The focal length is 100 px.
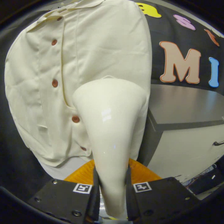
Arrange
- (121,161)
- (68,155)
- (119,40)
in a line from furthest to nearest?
(68,155), (119,40), (121,161)

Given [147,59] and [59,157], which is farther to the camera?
[59,157]

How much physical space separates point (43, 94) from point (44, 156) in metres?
0.22

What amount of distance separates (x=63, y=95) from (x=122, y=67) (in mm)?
110

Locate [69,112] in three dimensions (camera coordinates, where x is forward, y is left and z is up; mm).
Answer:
(169, 75, -1)

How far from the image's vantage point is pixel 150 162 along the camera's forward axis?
0.590ft

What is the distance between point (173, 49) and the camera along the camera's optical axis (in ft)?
1.26

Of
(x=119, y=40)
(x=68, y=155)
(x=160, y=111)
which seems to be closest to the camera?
(x=119, y=40)

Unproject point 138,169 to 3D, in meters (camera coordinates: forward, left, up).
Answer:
(0.094, -0.030, -0.075)

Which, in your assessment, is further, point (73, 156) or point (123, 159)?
point (73, 156)

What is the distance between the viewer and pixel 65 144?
0.19m

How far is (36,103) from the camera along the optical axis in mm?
165

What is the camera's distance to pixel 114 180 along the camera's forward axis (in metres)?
0.08

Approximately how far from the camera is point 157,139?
0.483ft

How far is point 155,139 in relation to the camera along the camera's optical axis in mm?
149

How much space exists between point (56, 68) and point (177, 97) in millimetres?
293

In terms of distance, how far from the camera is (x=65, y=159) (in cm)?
21.9

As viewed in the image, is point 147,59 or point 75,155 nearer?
point 147,59

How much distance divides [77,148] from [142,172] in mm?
157

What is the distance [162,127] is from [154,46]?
1.763 ft

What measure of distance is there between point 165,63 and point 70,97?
55.3 centimetres

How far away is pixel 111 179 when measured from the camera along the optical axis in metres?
0.08

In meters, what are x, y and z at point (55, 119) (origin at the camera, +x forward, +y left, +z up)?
(0.173, 0.110, -0.017)
